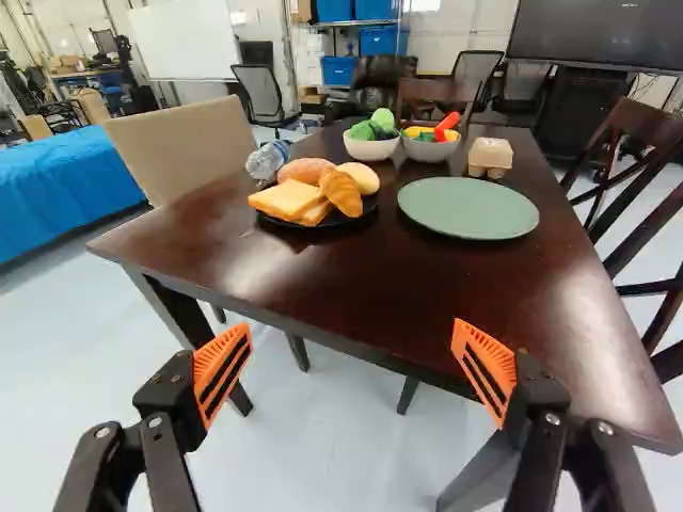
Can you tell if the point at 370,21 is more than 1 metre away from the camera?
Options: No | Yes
Yes
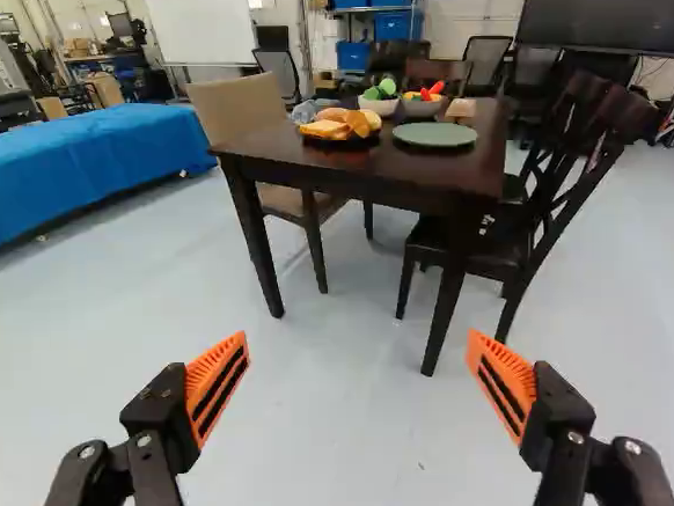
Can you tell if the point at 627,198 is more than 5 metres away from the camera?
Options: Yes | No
No
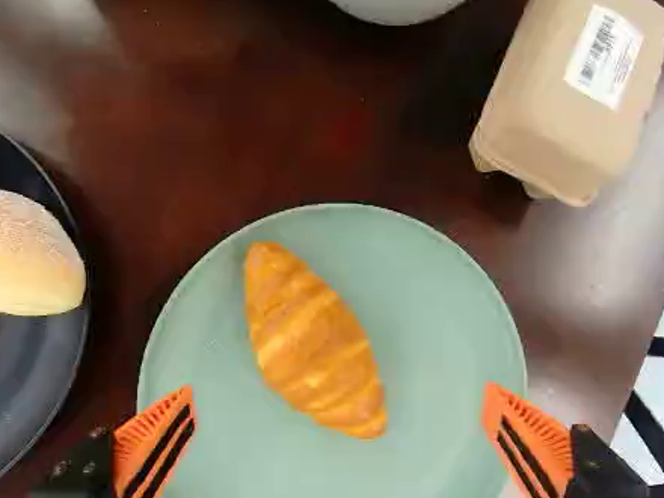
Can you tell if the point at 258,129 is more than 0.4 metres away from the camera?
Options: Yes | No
No
